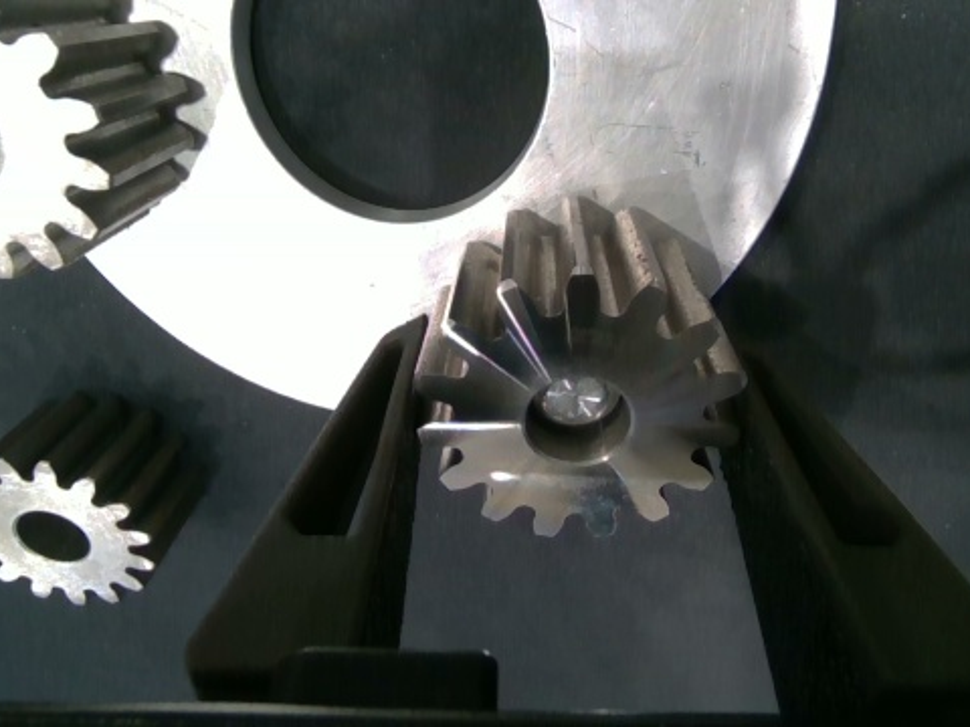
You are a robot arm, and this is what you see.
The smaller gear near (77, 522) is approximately 4 centimeters in width.
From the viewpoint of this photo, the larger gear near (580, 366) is 9 centimeters away.
